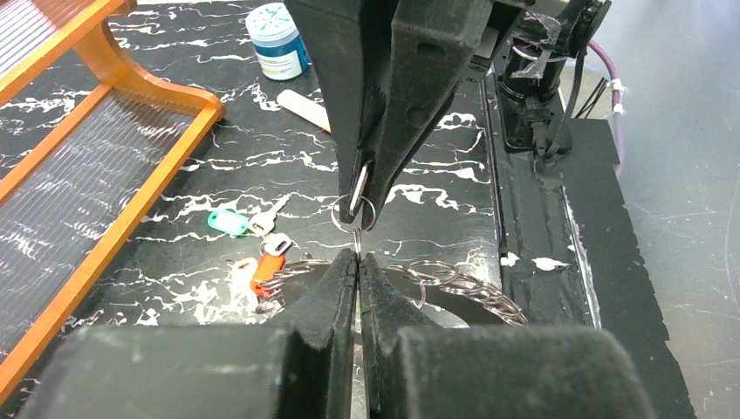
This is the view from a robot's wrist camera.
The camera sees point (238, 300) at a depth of 34.7 cm.
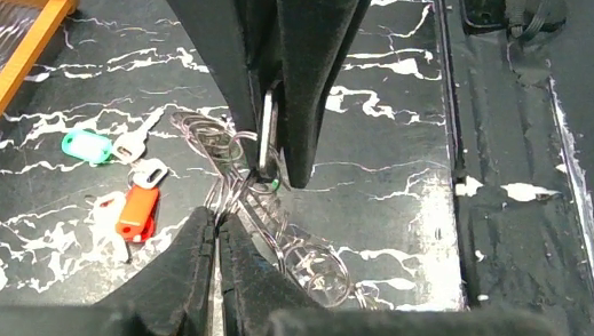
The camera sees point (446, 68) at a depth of 38.4 cm.
